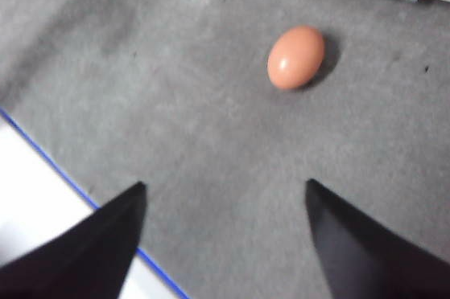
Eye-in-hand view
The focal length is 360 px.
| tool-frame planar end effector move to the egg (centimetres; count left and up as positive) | (-5.8, 0.2) |
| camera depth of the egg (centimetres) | 30.0 |
